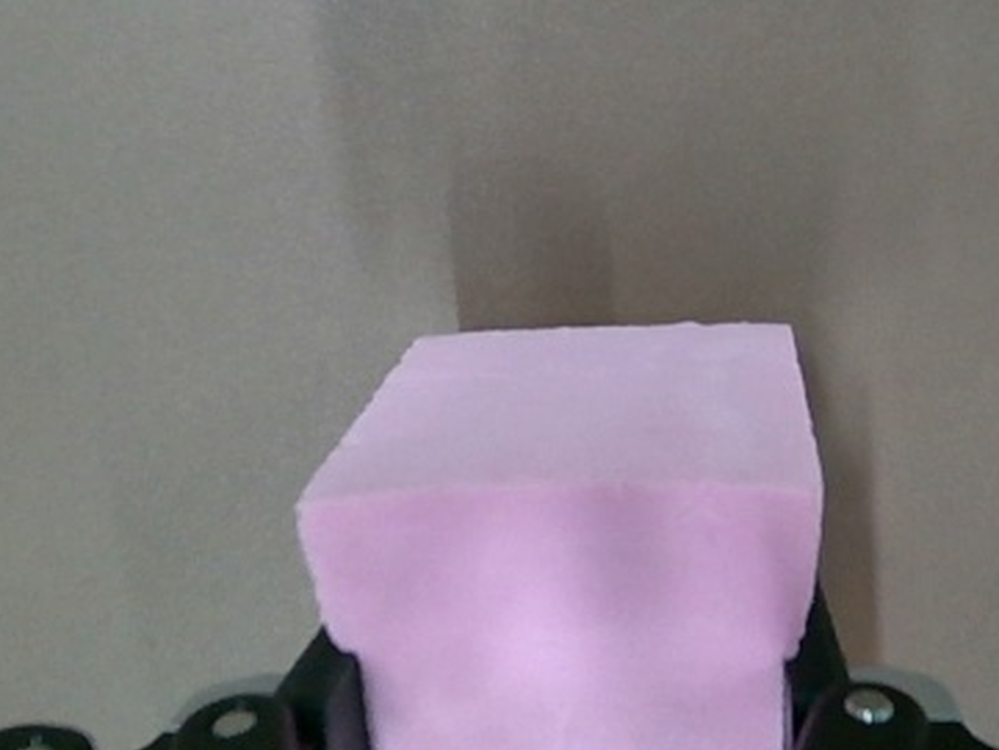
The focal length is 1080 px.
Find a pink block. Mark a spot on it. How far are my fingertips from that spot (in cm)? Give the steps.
Where the fingertips would meet: at (586, 610), depth ≈ 16.4 cm
Pink block: at (560, 532), depth ≈ 12.4 cm
Ahead = object depth − fingertip depth = 12.4 − 16.4 = -4.0 cm
Right of the fingertips ≈ 0.0 cm
Down from the fingertips ≈ -2.4 cm
Total distance = √(ahead² + right² + down²) = √((-4.0)² + 0.0² + (-2.4)²) = 4.7 cm
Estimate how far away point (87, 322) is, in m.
0.194
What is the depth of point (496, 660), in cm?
12.7
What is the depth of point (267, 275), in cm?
19.5
